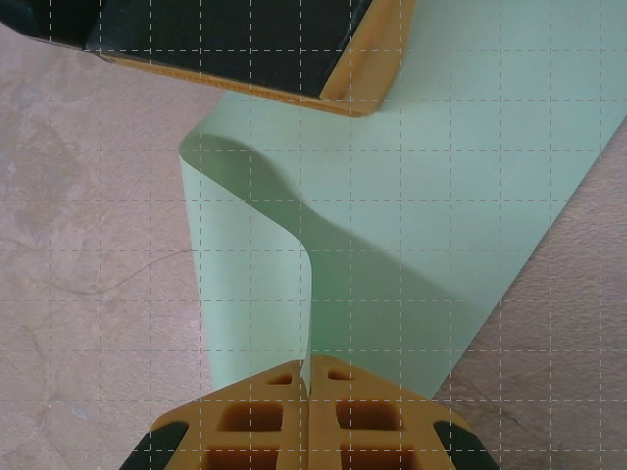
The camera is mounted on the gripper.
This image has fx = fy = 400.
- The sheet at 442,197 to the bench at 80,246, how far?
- ~130 millimetres
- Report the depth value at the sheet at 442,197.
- I'd say 97 millimetres.
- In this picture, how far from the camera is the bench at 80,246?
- Roughly 148 millimetres.
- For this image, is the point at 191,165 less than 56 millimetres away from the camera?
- No
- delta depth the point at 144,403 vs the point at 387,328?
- Something like 29 millimetres.
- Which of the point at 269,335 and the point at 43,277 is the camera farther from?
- That's the point at 43,277.
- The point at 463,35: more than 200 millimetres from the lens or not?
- No
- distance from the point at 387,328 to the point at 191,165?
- I get 77 millimetres.
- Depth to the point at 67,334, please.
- It's roughly 146 millimetres from the lens.
